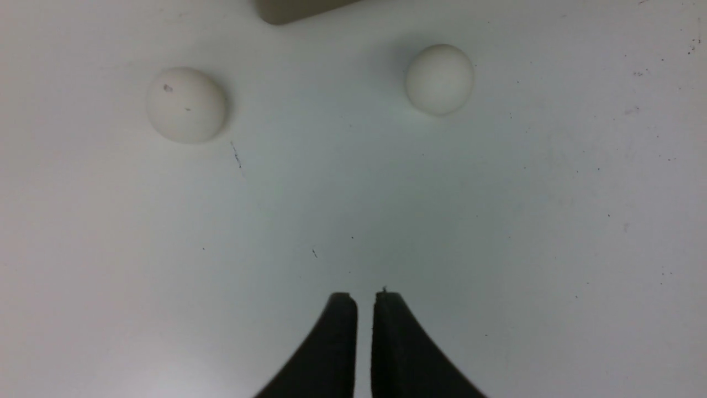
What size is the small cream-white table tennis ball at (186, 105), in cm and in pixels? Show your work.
True size ≈ 4.0 cm
Edge pixels: (147, 105), (226, 105)
Size in pixels = 226 - 147 = 79 px
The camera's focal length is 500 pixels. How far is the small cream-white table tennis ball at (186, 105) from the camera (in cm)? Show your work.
Depth = focal length * true size / size in pixels = 500 * 4.0 / 79 = 25.3 cm
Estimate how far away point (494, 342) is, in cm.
29.0
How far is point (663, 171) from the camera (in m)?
0.34
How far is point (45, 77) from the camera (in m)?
0.28
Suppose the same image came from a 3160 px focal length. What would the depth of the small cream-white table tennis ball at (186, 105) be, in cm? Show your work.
Depth = focal length * true size / size in pixels = 3160 * 4.0 / 79 = 160.0 cm
